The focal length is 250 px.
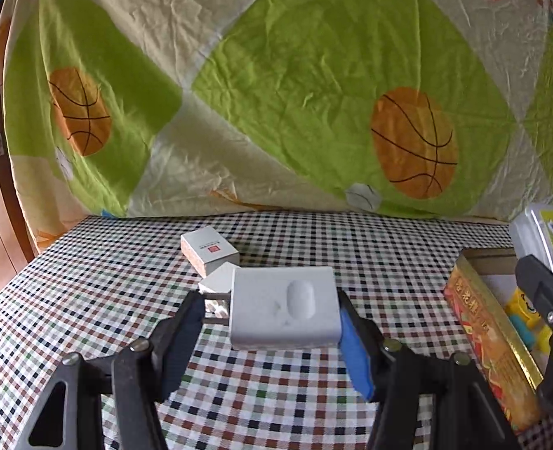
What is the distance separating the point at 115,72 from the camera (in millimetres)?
264

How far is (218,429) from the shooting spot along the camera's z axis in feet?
0.387

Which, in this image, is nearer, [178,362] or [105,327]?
[178,362]

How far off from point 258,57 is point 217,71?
0.055m

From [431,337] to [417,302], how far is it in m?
0.047

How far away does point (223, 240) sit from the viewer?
280 millimetres

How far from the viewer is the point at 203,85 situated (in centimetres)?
28.5

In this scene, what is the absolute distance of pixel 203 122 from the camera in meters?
0.321

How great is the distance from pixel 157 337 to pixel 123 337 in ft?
0.499

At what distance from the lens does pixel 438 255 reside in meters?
0.292

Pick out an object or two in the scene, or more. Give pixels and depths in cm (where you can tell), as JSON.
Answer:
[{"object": "white plug adapter", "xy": [284, 306], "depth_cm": 10.2}, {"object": "tin", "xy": [480, 316]}, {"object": "checked table", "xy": [109, 279], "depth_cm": 24.5}]

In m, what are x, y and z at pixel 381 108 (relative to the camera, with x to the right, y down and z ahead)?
(0.136, -0.151, 0.282)

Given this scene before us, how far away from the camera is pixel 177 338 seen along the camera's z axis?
0.252 feet

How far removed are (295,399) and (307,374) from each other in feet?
0.075

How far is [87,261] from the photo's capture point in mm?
273

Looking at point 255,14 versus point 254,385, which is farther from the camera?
point 255,14

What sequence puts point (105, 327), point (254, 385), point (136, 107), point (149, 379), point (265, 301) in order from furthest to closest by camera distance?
1. point (136, 107)
2. point (105, 327)
3. point (254, 385)
4. point (265, 301)
5. point (149, 379)

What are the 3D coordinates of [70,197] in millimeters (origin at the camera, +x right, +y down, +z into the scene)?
(-396, -56, 367)
